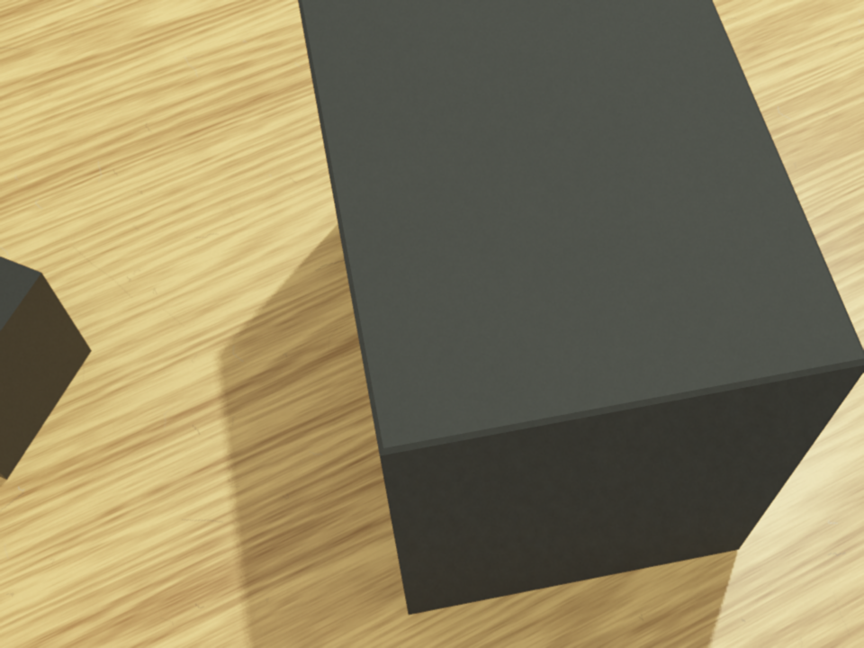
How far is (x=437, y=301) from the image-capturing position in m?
0.18

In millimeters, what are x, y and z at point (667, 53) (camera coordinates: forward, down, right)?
(208, -51, 44)

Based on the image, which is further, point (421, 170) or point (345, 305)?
point (345, 305)

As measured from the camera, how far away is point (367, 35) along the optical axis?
0.21 m

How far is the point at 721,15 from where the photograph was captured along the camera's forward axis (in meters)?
0.34

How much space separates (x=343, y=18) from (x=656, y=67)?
61mm

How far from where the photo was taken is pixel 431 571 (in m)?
0.23

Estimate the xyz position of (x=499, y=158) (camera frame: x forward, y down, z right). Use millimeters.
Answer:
(197, -29, 12)

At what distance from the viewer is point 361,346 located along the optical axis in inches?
7.09

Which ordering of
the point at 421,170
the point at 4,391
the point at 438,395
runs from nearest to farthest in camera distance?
1. the point at 438,395
2. the point at 421,170
3. the point at 4,391

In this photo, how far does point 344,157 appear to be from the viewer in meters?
0.20

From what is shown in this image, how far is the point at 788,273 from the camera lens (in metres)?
0.18

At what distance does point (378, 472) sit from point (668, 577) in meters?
0.07

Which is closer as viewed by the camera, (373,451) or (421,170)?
(421,170)

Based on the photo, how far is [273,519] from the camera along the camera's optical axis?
0.27 meters

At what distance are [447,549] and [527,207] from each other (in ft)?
0.23

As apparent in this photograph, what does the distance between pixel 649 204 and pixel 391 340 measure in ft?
0.17

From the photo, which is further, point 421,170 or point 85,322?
point 85,322

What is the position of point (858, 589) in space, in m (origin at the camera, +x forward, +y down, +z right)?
(0.256, 0.062, 0.099)

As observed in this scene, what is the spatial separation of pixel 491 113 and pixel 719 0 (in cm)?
17.7

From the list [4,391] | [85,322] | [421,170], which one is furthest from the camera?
[85,322]

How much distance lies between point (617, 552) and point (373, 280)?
0.314ft

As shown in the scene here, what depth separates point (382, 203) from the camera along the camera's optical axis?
193 mm
